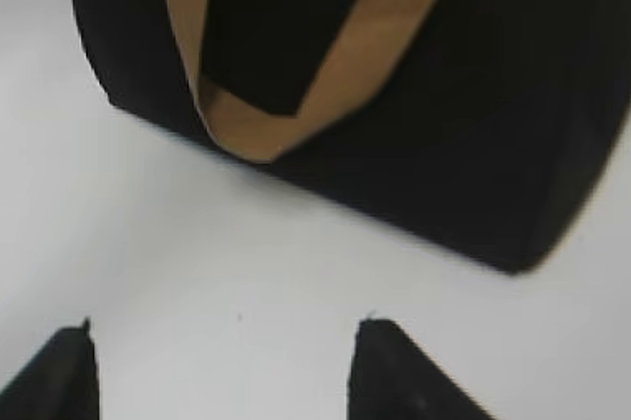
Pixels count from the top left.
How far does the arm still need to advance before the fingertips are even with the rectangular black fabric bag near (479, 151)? 20.6 cm in the pointing direction.
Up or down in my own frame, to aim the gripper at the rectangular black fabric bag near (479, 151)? It's down in the gripper's frame.
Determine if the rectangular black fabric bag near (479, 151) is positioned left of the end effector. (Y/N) N
